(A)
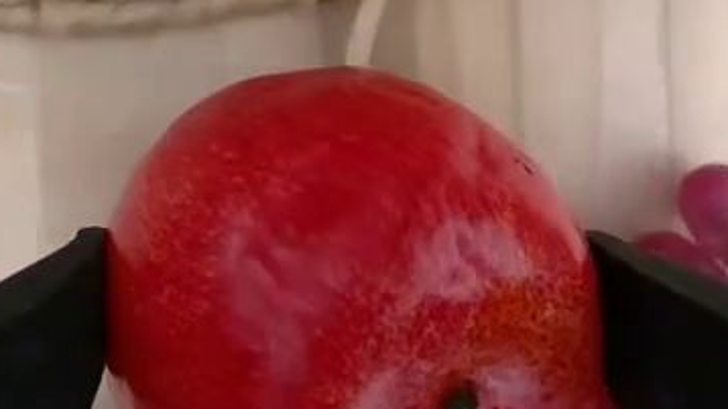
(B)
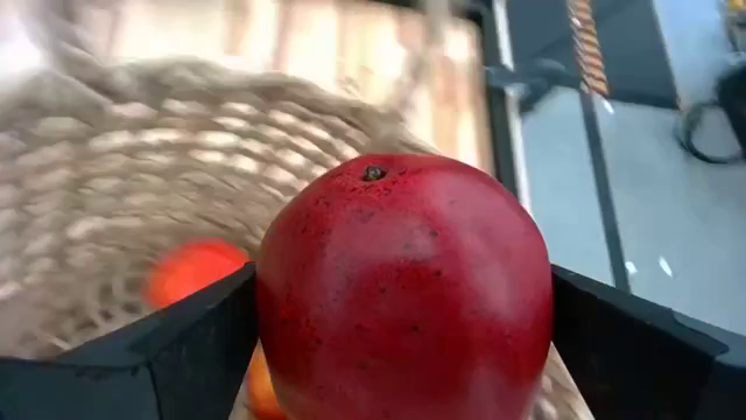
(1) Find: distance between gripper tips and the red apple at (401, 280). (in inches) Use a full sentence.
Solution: The distance from the fingertips to the red apple at (401, 280) is 1.4 inches.
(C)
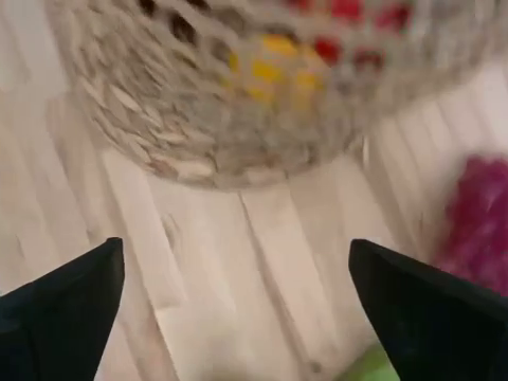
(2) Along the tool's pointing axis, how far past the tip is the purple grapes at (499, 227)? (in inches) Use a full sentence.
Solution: Projected onto the approach axis, the distance from the fingertips to the purple grapes at (499, 227) comes to 6.1 inches.
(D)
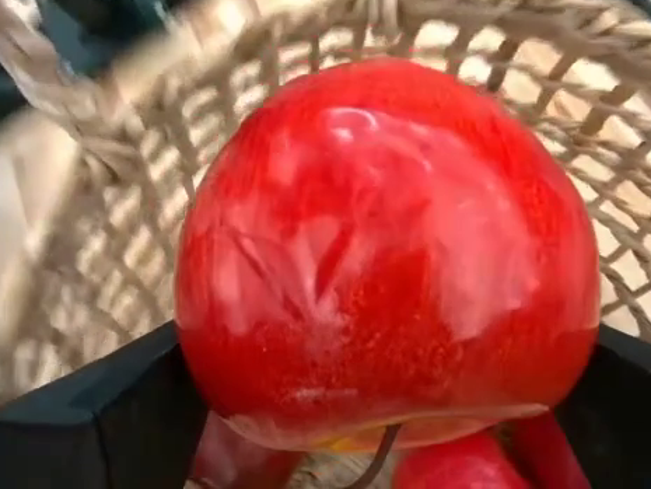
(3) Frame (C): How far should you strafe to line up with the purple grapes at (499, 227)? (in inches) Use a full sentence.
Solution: The off-center distance of the purple grapes at (499, 227) from the gripper centerline is 8.9 inches right.
